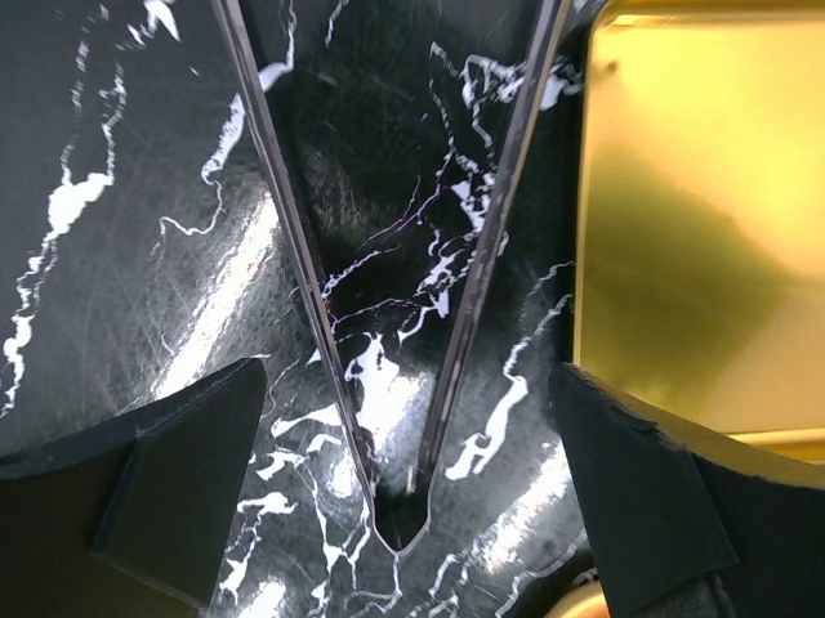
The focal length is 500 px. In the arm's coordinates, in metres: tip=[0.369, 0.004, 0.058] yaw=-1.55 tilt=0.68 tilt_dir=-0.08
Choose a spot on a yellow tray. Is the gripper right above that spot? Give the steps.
Yellow tray: at (700, 286)
Where the gripper would land: (398, 341)
Gap right in the picture ≈ 0.119 m
Gap up in the picture ≈ 0.023 m
Picture right, in the arm's axes = (cos(yaw), sin(yaw)) = (cos(-1.55), sin(-1.55)) = (0.021, -1.000)
Picture up, in the arm's axes = (-sin(yaw), cos(yaw)) = (1.000, 0.021)
Move = gap right × picture right + gap up × picture up = 0.119 × (0.021, -1.000) + 0.023 × (1.000, 0.021) = (0.025, -0.119) m
New position = tip + move = (0.369, 0.004) + (0.025, -0.119) = (0.394, -0.115) m
Distance to move = √(0.025² + (-0.119)²) = 0.122 m
Lined up (within 0.02 m)? 0.122 ≥ 0.02, so no
